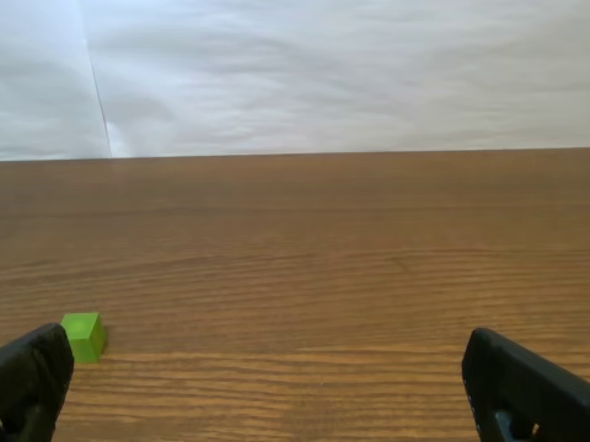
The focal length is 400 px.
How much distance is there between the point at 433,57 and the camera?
22.98 inches

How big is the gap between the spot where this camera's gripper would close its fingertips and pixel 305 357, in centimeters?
21.9

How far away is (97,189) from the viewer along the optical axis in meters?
0.532

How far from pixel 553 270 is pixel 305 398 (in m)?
0.286

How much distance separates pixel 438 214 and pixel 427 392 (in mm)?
257

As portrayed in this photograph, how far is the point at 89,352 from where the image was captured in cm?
28.7

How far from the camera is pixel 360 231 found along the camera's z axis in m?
0.457

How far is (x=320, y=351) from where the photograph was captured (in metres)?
0.310

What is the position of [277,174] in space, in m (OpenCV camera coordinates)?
(-0.027, -0.066, 0.579)

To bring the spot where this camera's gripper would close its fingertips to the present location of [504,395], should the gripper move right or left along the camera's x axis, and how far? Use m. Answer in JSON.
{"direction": "right", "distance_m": 0.050}

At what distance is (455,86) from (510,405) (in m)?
0.606

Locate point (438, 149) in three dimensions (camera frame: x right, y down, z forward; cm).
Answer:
(22.8, -11.5, 66.3)

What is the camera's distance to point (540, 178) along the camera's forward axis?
0.584 m

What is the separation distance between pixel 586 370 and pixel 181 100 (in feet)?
1.806

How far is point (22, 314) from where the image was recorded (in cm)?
33.2

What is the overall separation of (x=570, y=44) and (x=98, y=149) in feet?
2.319

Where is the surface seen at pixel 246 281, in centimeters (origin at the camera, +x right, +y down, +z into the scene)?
(-4.7, 5.8, 37.9)

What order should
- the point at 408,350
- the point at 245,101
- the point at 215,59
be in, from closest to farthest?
the point at 408,350 → the point at 215,59 → the point at 245,101

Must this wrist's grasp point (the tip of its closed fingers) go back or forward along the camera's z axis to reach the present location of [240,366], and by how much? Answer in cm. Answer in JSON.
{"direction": "forward", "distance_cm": 19.7}

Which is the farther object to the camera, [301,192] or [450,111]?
[450,111]

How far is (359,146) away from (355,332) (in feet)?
1.264

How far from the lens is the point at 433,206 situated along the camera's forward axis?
507 mm

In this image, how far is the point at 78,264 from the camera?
0.394m

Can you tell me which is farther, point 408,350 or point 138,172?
point 138,172

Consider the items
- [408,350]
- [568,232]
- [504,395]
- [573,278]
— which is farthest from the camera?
[568,232]

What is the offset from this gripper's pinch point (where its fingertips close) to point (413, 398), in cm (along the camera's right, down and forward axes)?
(8.8, 9.0, 18.0)
